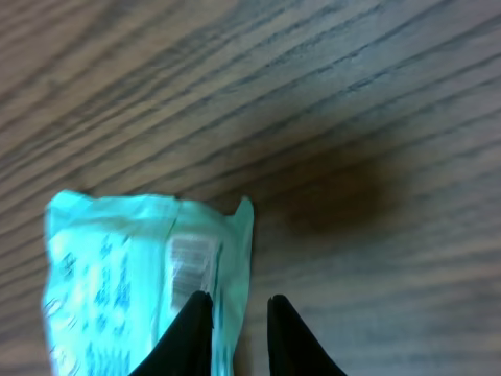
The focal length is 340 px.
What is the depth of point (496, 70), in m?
0.10
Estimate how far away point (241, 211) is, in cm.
12.5
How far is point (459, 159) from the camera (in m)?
0.11
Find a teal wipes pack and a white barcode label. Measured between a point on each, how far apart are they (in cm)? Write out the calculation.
Teal wipes pack: pixel (145, 249), depth ≈ 11.0 cm
White barcode label: pixel (192, 249), depth ≈ 10.9 cm
Gap in the image plane ≈ 1.6 cm
Depth gap = 11.0 - 10.9 = 0.1 cm
Distance = √(gap in the image plane² + depth gap²) = √(1.6² + 0.1²) = 1.6 cm
